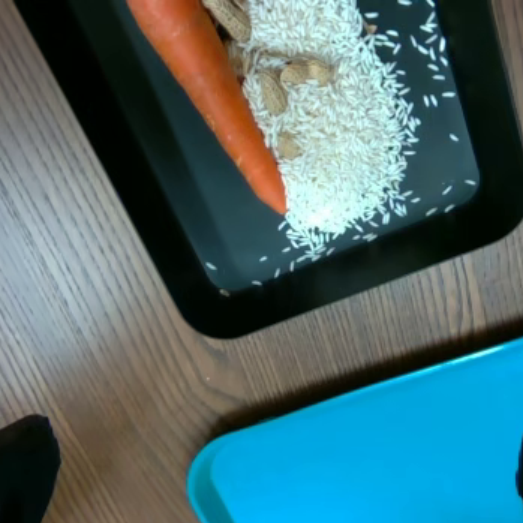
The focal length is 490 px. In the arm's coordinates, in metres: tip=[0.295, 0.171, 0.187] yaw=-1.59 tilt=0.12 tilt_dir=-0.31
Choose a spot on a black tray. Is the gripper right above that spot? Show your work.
Black tray: at (206, 225)
Going straight down, the gripper lands at: (277, 215)
Gap right in the picture ≈ -0.041 m
Gap up in the picture ≈ -0.007 m
Picture right, in the arm's axes = (cos(yaw), sin(yaw)) = (cos(-1.59), sin(-1.59)) = (-0.019, -1.000)
Picture up, in the arm's axes = (-sin(yaw), cos(yaw)) = (1.000, -0.019)
Move = gap right × picture right + gap up × picture up = -0.041 × (-0.019, -1.000) + (-0.007) × (1.000, -0.019) = (-0.006, 0.041) m
New position = tip + move = (0.295, 0.171) + (-0.006, 0.041) = (0.289, 0.212) m
Distance to move = √((-0.006)² + 0.041²) = 0.041 m
Lined up (within 0.02 m)? 0.041 ≥ 0.02, so no
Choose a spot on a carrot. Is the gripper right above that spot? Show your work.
Carrot: at (176, 23)
Going straight down, the gripper lands at: (277, 215)
Gap right in the picture ≈ -0.046 m
Gap up in the picture ≈ 0.094 m
Picture right, in the arm's axes = (cos(yaw), sin(yaw)) = (cos(-1.59), sin(-1.59)) = (-0.019, -1.000)
Picture up, in the arm's axes = (-sin(yaw), cos(yaw)) = (1.000, -0.019)
Move = gap right × picture right + gap up × picture up = -0.046 × (-0.019, -1.000) + 0.094 × (1.000, -0.019) = (0.095, 0.044) m
New position = tip + move = (0.295, 0.171) + (0.095, 0.044) = (0.390, 0.215) m
Distance to move = √(0.095² + 0.044²) = 0.105 m
Lined up (within 0.02 m)? 0.105 ≥ 0.02, so no
